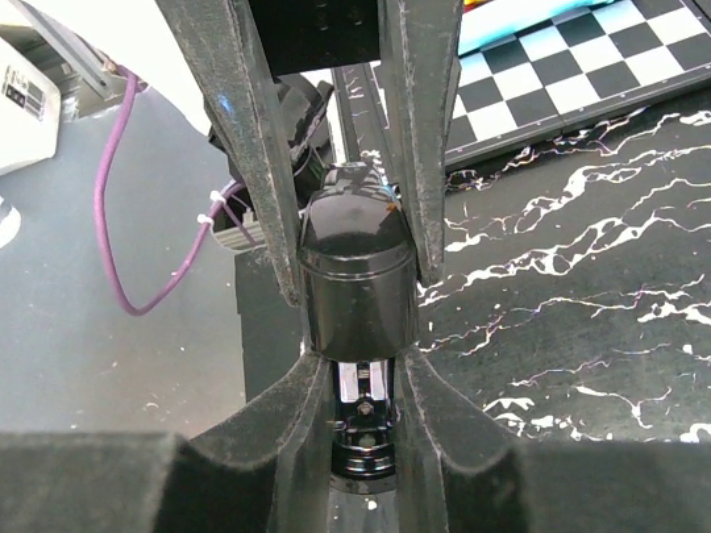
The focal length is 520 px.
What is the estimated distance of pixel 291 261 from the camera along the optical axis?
0.402 ft

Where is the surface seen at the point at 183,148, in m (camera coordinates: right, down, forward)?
(-0.199, -0.137, 0.607)

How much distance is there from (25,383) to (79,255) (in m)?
0.144

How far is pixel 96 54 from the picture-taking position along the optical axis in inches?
27.25

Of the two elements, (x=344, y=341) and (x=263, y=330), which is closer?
(x=344, y=341)

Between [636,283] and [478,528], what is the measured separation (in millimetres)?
392

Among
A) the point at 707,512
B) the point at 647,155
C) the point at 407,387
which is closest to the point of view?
the point at 707,512

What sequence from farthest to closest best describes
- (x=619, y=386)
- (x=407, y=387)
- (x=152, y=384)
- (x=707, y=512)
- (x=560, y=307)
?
(x=152, y=384) > (x=560, y=307) > (x=619, y=386) > (x=407, y=387) > (x=707, y=512)

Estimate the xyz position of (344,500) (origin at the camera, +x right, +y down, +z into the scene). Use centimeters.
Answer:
(-0.8, 17.1, 37.2)

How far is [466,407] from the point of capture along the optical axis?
0.092 meters

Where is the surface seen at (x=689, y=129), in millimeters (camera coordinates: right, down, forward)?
(280, -115, 424)

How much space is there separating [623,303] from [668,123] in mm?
175

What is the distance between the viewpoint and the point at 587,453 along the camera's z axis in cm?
3.2

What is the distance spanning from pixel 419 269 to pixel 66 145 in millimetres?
696

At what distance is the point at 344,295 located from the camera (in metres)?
0.112

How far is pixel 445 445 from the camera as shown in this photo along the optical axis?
0.238 ft

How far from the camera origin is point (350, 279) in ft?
0.364

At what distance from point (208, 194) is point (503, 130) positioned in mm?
308

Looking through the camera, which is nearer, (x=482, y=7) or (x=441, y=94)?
(x=441, y=94)

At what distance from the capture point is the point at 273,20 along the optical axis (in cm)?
14.7

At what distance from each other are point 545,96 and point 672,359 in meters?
0.248

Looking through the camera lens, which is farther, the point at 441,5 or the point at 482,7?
the point at 482,7

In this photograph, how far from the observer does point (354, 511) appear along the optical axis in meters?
0.365
